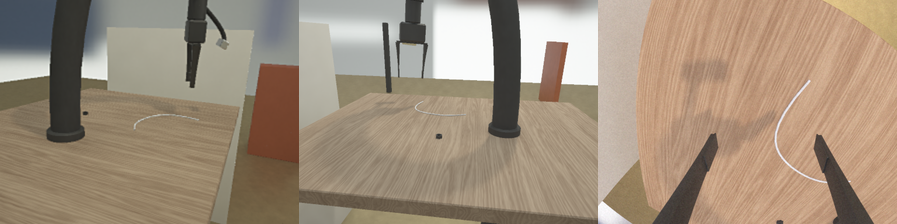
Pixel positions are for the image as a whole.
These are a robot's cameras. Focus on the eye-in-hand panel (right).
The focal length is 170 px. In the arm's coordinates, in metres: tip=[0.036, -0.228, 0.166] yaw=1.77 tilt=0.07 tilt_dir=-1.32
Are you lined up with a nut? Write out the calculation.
Nut: pixel (779, 222)
Going straight down, the gripper lands at: (771, 98)
Gap right in the picture ≈ 0.035 m
Gap up in the picture ≈ -0.323 m
Picture right, in the arm's axes = (cos(yaw), sin(yaw)) = (cos(1.77), sin(1.77)) = (-0.198, 0.980)
Picture up, in the arm's axes = (-sin(yaw), cos(yaw)) = (-0.980, -0.198)
Move = gap right × picture right + gap up × picture up = 0.035 × (-0.198, 0.980) + (-0.323) × (-0.980, -0.198) = (0.310, 0.098) m
Goal = tip + move = (0.036, -0.228) + (0.310, 0.098) = (0.346, -0.130) m
Length of the move = √(0.310² + 0.098²) = 0.325 m
Lined up (within 0.02 m)? 0.325 ≥ 0.02, so no
